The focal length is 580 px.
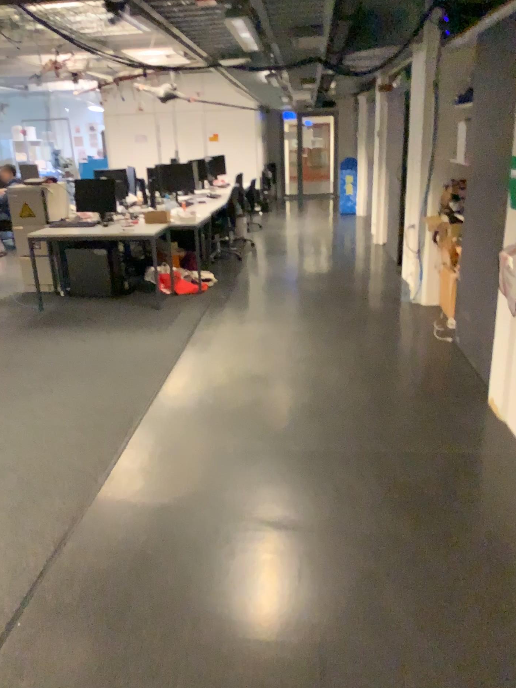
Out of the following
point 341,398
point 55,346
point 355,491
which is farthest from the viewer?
point 55,346

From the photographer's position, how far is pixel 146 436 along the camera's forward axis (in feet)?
10.2

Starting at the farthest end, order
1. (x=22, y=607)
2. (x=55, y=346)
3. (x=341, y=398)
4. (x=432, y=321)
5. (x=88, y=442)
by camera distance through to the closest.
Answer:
(x=432, y=321), (x=55, y=346), (x=341, y=398), (x=88, y=442), (x=22, y=607)

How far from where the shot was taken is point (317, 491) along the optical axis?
2.57 metres

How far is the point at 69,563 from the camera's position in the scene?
2.18m

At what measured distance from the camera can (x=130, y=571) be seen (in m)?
2.13

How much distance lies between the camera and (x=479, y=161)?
11.1ft

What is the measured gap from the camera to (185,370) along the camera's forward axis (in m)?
3.96

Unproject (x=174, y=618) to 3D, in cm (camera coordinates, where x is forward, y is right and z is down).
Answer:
(191, -27, 90)

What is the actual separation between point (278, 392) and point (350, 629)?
1.84 meters

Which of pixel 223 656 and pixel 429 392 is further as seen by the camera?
pixel 429 392

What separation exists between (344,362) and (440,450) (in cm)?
125

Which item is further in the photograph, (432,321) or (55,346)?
(432,321)

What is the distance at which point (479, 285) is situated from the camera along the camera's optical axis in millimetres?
3628

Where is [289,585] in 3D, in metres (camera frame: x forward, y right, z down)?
(2.03, 0.11, 0.84)

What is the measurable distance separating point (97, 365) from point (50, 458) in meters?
1.29

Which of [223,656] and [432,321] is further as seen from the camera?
[432,321]

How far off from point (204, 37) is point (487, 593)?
387 cm

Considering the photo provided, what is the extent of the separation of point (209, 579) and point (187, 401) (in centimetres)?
154

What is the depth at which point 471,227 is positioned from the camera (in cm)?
358

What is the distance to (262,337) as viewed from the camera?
14.8 feet

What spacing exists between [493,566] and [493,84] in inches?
99.5

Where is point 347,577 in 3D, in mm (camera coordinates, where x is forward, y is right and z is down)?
(2065, 315, 822)
